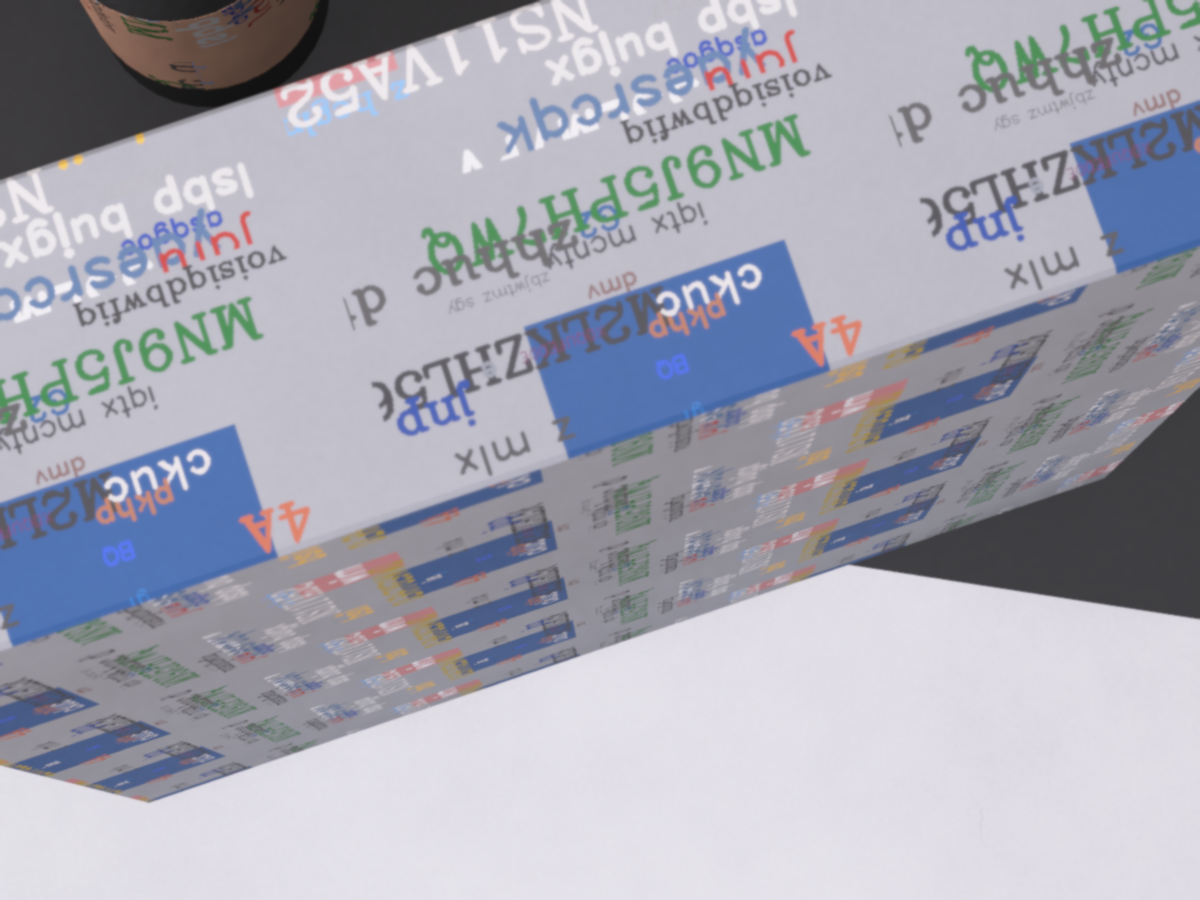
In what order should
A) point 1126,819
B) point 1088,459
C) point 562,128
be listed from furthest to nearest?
point 1126,819 > point 1088,459 > point 562,128

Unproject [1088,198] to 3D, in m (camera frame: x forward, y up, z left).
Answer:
(0.385, 0.031, -0.060)

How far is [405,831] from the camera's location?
643 millimetres

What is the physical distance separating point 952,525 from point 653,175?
0.878 feet

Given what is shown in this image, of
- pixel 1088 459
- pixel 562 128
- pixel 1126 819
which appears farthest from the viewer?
pixel 1126 819

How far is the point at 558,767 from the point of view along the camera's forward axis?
0.645 meters

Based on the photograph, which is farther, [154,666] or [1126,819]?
[1126,819]

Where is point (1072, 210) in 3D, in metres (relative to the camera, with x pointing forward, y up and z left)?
(0.385, 0.029, -0.058)

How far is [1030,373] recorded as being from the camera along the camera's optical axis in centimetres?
44.8

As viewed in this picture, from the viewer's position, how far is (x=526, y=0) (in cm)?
66.9

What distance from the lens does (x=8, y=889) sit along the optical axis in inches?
25.30

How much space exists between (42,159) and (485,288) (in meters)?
0.303

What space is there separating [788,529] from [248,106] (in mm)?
182

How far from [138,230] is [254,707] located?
6.49 inches

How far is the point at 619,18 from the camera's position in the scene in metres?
0.389

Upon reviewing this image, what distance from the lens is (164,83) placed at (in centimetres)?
65.1

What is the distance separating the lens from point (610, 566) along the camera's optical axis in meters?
0.507

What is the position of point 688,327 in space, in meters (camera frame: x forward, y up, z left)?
(0.383, 0.015, -0.011)

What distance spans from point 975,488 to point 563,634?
82mm

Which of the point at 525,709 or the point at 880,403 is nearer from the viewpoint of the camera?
the point at 880,403

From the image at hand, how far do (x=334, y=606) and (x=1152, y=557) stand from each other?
0.845 ft

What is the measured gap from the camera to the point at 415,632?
50.6cm
